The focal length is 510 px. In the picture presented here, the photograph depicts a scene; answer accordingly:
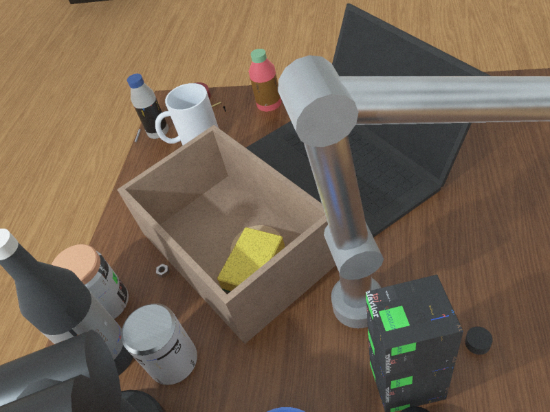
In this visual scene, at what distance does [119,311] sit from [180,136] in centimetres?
37.2

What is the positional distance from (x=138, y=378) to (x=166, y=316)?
138mm

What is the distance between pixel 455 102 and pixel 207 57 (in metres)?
2.380

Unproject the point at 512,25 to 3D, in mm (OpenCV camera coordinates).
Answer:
(1127, -859, 2433)

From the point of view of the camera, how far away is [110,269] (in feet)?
2.569

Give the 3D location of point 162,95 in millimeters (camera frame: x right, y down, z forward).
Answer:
(-260, -255, 1185)

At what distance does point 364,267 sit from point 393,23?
227.3 cm

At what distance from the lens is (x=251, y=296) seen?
2.277ft

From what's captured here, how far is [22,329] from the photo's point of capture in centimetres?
178.4

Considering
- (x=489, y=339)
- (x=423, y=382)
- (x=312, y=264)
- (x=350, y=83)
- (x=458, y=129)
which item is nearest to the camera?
(x=350, y=83)

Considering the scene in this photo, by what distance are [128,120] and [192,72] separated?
0.428m

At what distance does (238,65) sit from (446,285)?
2058 millimetres

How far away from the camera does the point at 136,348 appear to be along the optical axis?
65.4cm

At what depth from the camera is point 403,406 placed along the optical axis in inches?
25.60

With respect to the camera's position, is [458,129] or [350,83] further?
[458,129]

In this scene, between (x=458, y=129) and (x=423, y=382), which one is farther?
(x=458, y=129)

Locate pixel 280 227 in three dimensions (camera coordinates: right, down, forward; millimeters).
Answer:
(10, 37, 877)

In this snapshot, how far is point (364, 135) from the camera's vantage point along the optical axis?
38.36 inches

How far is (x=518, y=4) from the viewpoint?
2532 mm

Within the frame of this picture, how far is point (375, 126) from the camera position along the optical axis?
3.131ft

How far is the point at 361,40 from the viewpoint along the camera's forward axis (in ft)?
3.064

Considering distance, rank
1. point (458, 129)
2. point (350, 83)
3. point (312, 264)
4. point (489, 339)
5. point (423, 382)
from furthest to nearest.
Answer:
point (458, 129) → point (312, 264) → point (489, 339) → point (423, 382) → point (350, 83)

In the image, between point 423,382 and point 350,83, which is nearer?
point 350,83
